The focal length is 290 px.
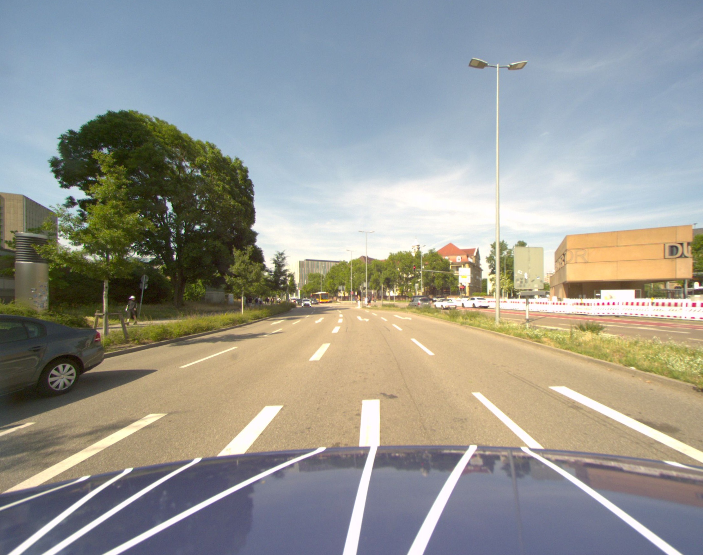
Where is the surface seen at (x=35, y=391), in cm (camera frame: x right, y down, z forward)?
(-493, 181, 489)

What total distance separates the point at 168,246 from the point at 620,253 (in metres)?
43.2

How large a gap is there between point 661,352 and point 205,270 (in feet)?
102

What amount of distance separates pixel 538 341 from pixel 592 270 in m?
25.9

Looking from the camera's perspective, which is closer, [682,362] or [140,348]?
[682,362]

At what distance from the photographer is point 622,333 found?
11.3m

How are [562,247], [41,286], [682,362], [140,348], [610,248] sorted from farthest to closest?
1. [562,247]
2. [610,248]
3. [41,286]
4. [140,348]
5. [682,362]

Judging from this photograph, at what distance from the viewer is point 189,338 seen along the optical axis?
13279mm

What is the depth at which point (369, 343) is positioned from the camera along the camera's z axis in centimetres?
1048

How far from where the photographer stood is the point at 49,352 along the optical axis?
17.0 feet

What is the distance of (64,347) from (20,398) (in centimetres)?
99

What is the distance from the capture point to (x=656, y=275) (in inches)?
964

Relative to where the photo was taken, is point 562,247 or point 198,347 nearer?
point 198,347

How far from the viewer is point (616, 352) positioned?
689cm

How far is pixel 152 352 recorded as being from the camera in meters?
10.5

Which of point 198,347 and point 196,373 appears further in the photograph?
point 198,347

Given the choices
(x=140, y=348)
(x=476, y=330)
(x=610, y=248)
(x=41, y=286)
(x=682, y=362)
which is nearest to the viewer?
(x=682, y=362)

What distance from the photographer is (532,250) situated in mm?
10712

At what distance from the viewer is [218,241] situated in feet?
106

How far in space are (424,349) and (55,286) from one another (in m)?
20.4

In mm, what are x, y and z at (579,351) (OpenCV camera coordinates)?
(5963, 1938, 7079)

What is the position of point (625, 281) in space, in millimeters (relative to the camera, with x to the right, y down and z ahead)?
(27797, 453, 27596)

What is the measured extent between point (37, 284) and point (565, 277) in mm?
39413
